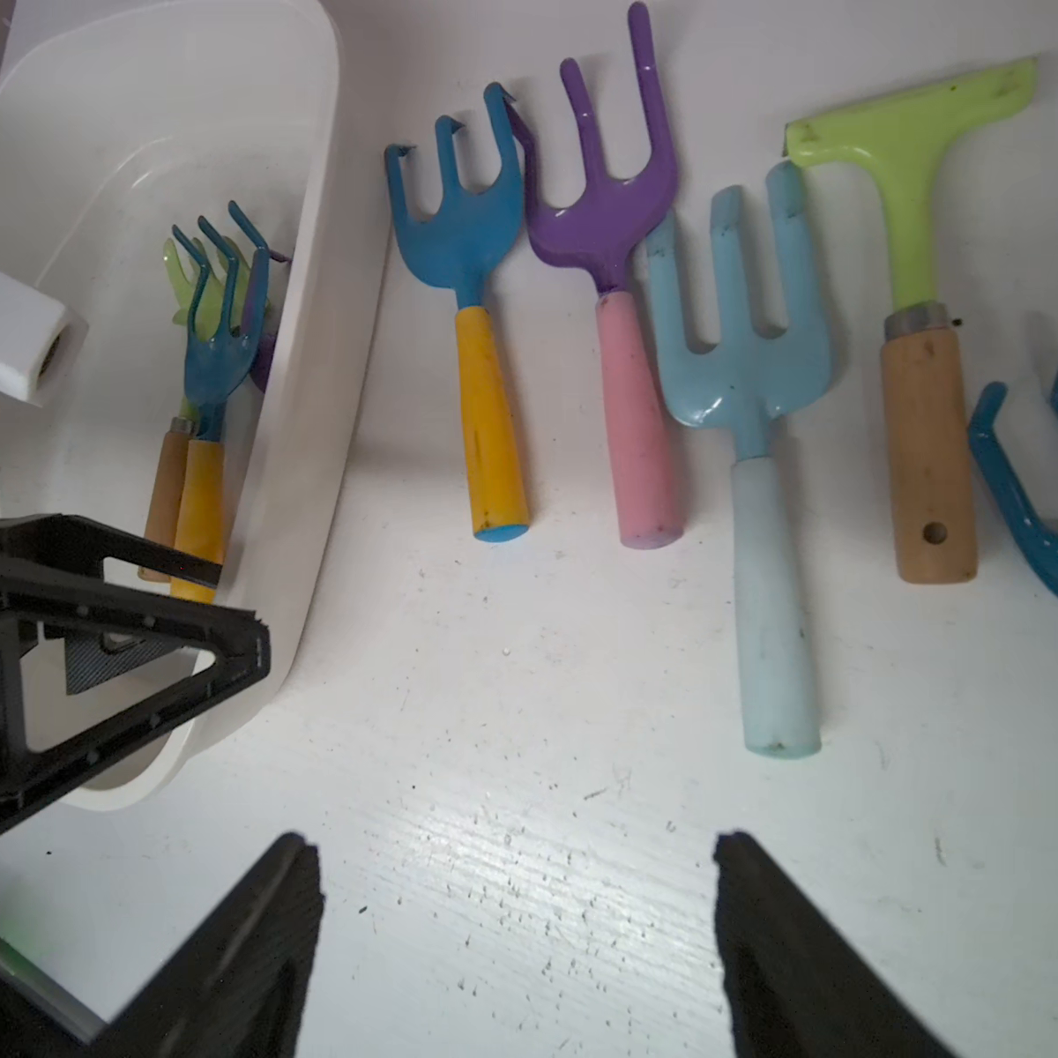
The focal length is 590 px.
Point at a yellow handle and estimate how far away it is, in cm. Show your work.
Position in the image: (490, 435)
Endpoints: (479, 307), (502, 540)
Size in the image = sqrt((502 - 479)^2 + (540 - 307)^2) = 234 px
Real size ≈ 10.3 cm
Depth = focal length * real size / size in the image = 590 * 10.3 / 234 = 26.0 cm
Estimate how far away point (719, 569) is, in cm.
24.2
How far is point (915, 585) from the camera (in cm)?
21.6
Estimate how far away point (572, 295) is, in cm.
27.8
